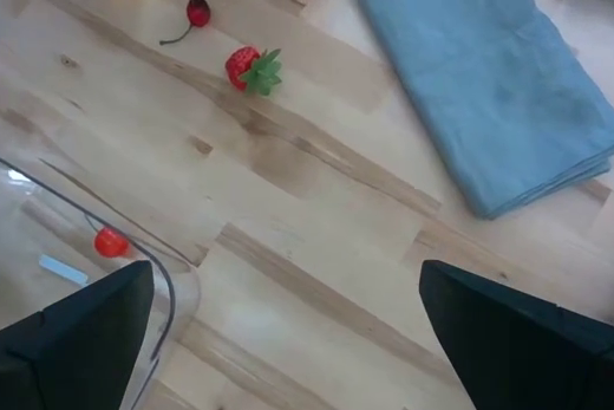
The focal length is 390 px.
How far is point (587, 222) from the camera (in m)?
0.284
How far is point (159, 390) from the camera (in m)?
0.294
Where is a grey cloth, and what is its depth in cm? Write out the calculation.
Pixel: (527, 128)
Edges: (422, 118), (563, 42)
Apparent size = sqrt((563 - 422)**2 + (118 - 42)**2) = 160 px
Actual size ~ 12.1 cm
Depth = focal length * actual size / apparent size = 390 * 12.1 / 160 = 29.5 cm
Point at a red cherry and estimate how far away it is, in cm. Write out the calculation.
Pixel: (112, 243)
Edges: (97, 236), (124, 253)
Apparent size = sqrt((124 - 97)**2 + (253 - 236)**2) = 32 px
Actual size ~ 2.4 cm
Depth = focal length * actual size / apparent size = 390 * 2.4 / 32 = 29.2 cm
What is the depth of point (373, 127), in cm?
30.7
